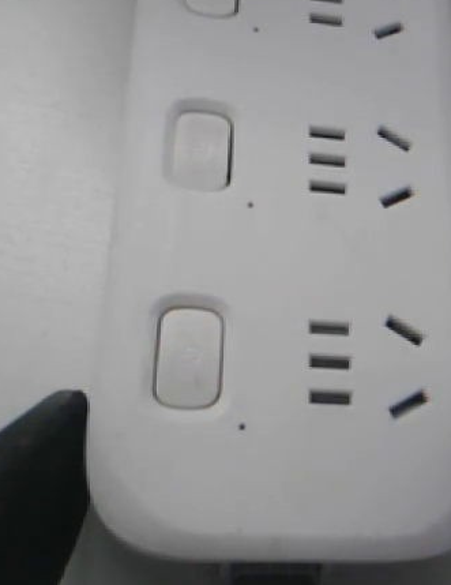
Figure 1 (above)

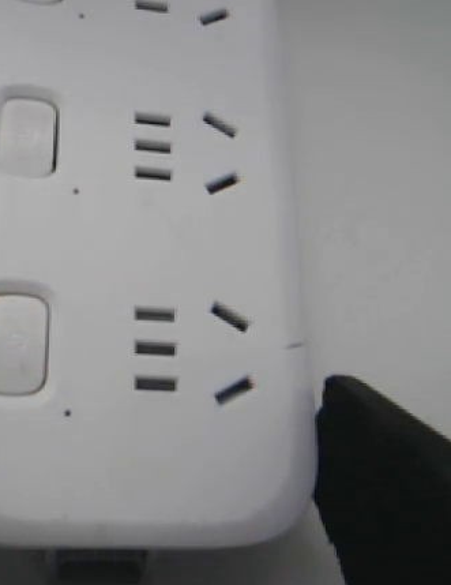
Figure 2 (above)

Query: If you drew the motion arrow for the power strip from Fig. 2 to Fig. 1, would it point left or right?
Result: Right.
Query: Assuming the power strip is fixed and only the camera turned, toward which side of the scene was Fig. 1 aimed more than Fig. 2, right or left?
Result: Left.
